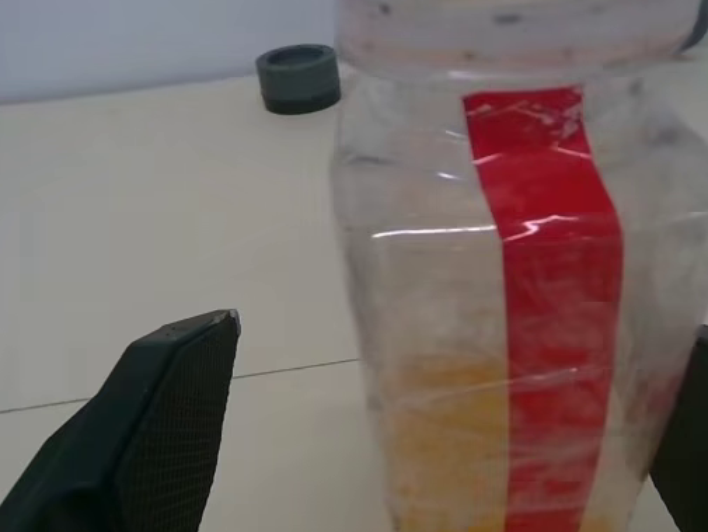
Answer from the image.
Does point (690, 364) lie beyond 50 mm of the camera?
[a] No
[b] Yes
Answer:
[b]
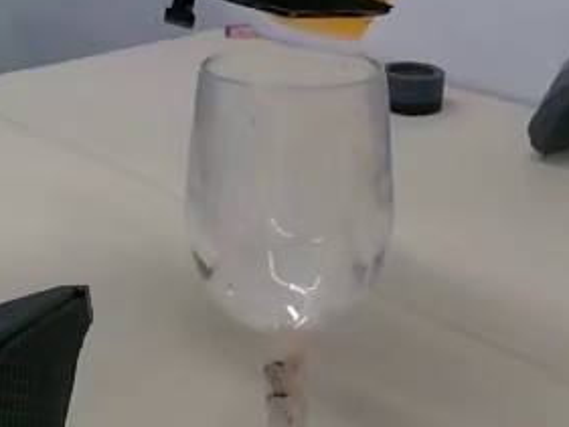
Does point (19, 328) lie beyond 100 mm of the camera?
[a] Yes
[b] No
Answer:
[b]
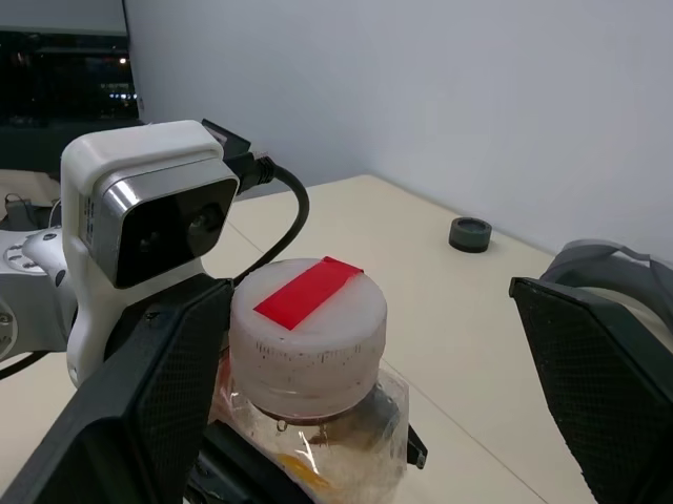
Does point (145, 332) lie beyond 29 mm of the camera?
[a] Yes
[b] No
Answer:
[a]
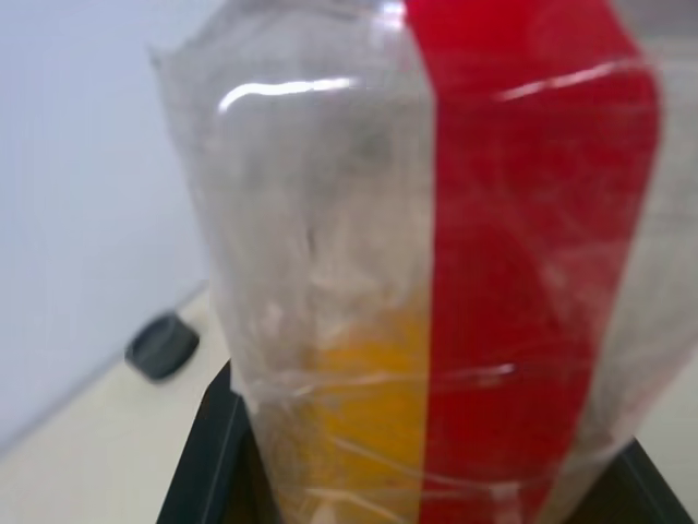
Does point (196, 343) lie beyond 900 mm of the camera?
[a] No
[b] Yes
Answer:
[a]
